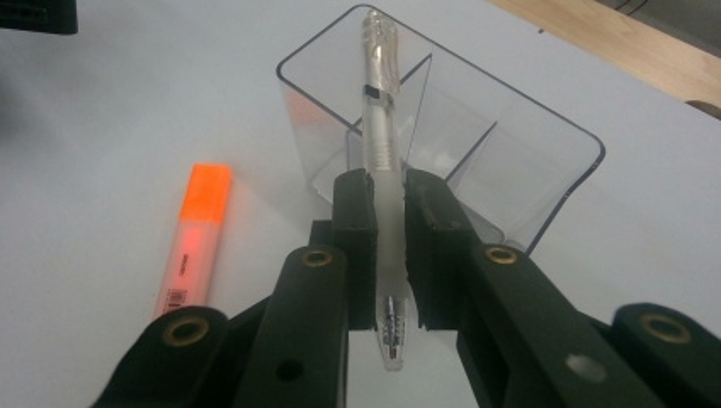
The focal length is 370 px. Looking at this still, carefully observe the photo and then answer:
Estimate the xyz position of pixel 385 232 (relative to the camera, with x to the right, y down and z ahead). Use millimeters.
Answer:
(6, 7, 95)

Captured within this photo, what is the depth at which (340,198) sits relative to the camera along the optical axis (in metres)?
0.09

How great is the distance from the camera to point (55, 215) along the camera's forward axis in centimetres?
23.5

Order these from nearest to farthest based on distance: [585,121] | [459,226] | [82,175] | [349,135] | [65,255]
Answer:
[459,226]
[349,135]
[65,255]
[82,175]
[585,121]

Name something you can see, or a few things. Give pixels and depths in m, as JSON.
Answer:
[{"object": "highlighter", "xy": [198, 233], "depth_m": 0.216}, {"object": "pen", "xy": [380, 128], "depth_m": 0.113}, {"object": "holder", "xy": [551, 182], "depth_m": 0.175}]

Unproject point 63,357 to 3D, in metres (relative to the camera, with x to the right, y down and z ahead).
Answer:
(-0.161, 0.084, 0.199)

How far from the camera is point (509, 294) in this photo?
0.206 ft

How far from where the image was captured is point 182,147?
25.9 centimetres

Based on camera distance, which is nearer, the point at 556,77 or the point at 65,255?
the point at 65,255

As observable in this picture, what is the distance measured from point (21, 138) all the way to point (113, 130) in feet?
0.20

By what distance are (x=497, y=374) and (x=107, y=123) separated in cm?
30.2

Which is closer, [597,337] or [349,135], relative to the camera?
[597,337]

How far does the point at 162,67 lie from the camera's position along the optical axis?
0.29 m

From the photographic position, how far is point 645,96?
0.29 m

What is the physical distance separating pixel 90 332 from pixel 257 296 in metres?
0.09

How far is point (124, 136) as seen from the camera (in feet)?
0.86

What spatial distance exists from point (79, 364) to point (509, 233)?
25.6cm

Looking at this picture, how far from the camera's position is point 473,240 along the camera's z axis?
0.08 meters
